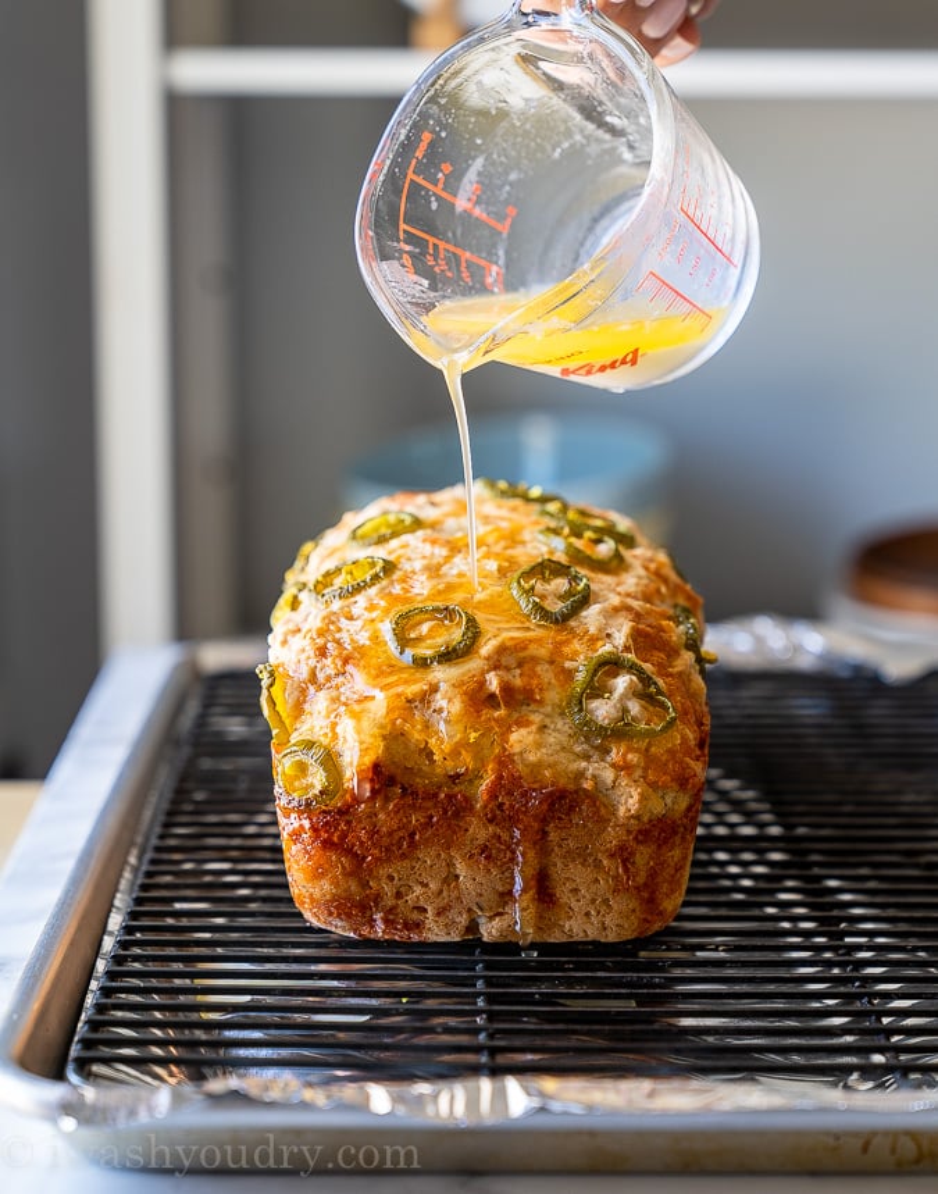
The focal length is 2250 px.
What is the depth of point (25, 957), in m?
0.60
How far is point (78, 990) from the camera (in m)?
0.60
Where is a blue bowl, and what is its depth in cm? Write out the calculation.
Pixel: (531, 462)
Edges: (353, 462), (670, 467)
Apparent size = √((670 − 353)² + (467 − 462)²) = 317 px
Physical size ≈ 17.0 cm
Distance from the camera = focal length × physical size ÷ apparent size = 2250 × 17.0 ÷ 317 = 120.7 cm
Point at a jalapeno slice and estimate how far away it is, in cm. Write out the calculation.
Pixel: (617, 699)
Edges: (573, 685), (676, 719)
Apparent size = √((676 − 573)² + (719 − 685)²) = 108 px
Physical size ≈ 3.0 cm
Distance from the camera = focal length × physical size ÷ apparent size = 2250 × 3.0 ÷ 108 = 62.5 cm
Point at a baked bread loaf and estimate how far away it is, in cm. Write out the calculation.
Pixel: (488, 723)
Edges: (421, 494), (550, 940)
Apparent size = √((550 − 421)² + (940 − 494)²) = 464 px
Physical size ≈ 12.9 cm
Distance from the camera = focal length × physical size ÷ apparent size = 2250 × 12.9 ÷ 464 = 62.6 cm
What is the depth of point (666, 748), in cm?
62.1
